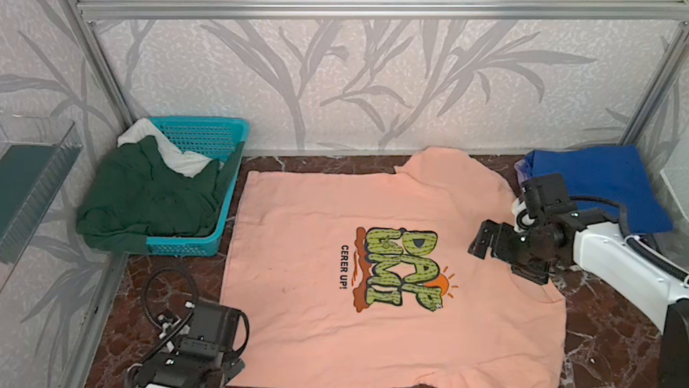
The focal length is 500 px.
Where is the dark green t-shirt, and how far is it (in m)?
(129, 197), 1.058 m
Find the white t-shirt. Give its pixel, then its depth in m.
(189, 163), 1.210 m
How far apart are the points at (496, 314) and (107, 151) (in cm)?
90.2
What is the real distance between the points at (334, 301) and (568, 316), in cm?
45.1
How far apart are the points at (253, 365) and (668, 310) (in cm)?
67.2
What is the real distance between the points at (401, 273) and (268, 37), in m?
0.56
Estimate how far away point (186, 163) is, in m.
1.21
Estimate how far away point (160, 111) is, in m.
1.18
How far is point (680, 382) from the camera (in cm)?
48.8
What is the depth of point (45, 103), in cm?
91.2
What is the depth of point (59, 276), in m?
0.95
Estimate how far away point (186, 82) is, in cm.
112.5
